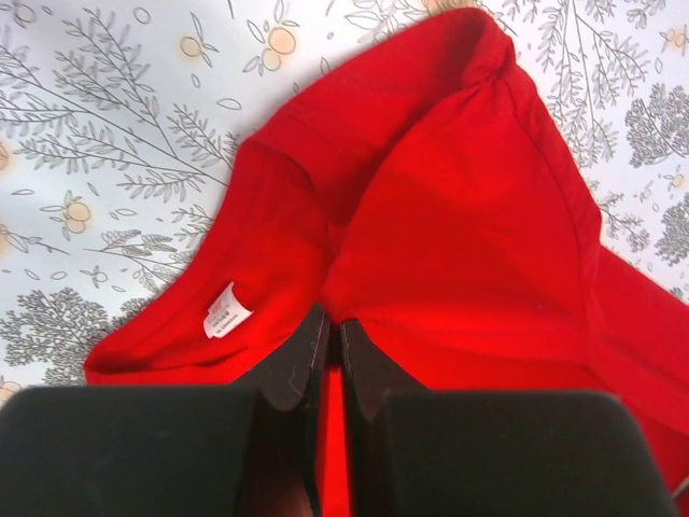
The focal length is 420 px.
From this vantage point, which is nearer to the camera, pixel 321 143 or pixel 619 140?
pixel 321 143

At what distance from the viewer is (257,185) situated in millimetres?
220

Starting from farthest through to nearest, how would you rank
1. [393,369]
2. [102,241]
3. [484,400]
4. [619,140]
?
[619,140] → [102,241] → [393,369] → [484,400]

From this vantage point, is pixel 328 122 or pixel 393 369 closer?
pixel 393 369

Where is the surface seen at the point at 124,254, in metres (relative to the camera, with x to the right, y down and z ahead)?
(-0.112, -0.004, 0.223)

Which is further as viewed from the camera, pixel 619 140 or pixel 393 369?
pixel 619 140

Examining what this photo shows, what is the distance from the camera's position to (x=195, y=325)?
0.241 metres

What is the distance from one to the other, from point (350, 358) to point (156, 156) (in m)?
0.163

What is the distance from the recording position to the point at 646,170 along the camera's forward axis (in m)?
0.287

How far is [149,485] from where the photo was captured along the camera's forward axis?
0.029 metres

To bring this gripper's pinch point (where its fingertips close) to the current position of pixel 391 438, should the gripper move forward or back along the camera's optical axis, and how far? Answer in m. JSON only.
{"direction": "back", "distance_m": 0.117}

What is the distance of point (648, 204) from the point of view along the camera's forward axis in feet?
0.984

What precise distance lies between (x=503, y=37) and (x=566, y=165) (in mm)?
88

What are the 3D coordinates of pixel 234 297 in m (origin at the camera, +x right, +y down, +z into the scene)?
(-0.055, 0.019, 0.228)

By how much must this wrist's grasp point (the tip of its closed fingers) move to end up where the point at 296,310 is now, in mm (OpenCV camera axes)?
(-22, 10, 98)

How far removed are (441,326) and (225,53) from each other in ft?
0.603

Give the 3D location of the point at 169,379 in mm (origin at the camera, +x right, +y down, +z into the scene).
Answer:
(-98, 69, 246)

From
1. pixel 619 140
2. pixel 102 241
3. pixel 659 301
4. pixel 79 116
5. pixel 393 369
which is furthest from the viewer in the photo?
pixel 659 301

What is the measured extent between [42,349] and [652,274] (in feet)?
1.405

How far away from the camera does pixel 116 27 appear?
0.182m

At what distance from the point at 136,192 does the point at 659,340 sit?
403mm

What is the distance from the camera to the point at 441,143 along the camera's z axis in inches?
8.93

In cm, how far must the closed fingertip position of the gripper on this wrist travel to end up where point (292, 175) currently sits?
10.0

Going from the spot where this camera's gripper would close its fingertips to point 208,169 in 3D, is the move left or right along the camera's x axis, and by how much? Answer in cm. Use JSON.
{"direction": "left", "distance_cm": 6.4}

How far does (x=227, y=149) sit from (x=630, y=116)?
25.1 cm

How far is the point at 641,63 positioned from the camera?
0.252 metres

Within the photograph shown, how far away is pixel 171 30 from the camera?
0.615ft
